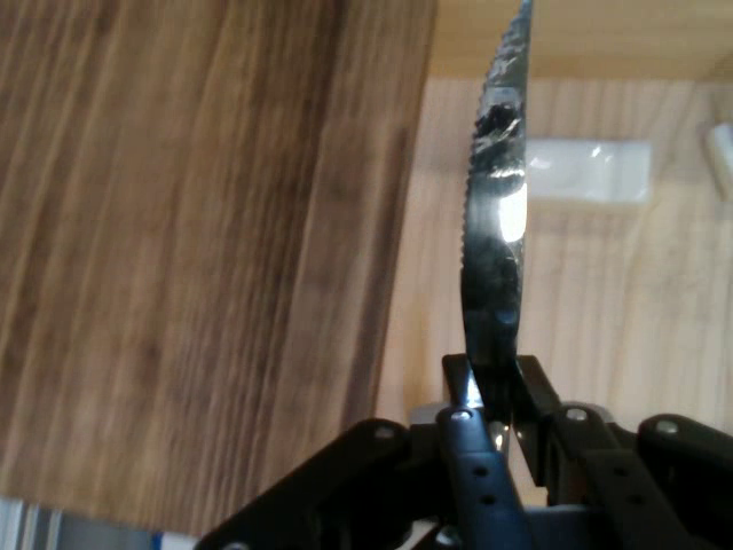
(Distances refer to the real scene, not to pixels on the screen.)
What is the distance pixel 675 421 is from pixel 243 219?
27.8 centimetres

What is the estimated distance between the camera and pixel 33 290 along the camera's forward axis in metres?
0.40

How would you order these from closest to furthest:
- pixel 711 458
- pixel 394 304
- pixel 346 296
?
pixel 711 458 < pixel 346 296 < pixel 394 304

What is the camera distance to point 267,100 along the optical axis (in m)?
0.39

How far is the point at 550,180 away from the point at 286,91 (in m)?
0.17

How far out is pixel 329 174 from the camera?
37.1 centimetres

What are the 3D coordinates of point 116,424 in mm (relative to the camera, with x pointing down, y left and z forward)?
(79, 132, 368)

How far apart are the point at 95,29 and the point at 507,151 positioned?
0.36 m

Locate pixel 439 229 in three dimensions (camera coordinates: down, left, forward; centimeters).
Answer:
(-3.0, -4.8, 46.4)

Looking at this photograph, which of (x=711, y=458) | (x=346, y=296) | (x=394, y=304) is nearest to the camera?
(x=711, y=458)

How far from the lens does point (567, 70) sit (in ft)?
1.49

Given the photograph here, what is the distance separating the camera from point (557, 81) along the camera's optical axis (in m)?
0.47

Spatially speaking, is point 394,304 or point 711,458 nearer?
point 711,458

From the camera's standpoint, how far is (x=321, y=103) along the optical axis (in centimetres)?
38.2

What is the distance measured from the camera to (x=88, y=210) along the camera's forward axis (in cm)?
40.3

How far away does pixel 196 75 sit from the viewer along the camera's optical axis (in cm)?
40.6

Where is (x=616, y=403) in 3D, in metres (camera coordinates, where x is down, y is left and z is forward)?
(0.077, -0.148, 0.415)

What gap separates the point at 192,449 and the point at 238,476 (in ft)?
0.09

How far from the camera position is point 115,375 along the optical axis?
37.4 cm

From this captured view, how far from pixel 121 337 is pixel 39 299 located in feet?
0.19

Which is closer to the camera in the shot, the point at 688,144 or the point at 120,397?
the point at 120,397

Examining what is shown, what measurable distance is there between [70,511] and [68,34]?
11.19 inches

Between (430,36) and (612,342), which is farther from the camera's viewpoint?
(612,342)
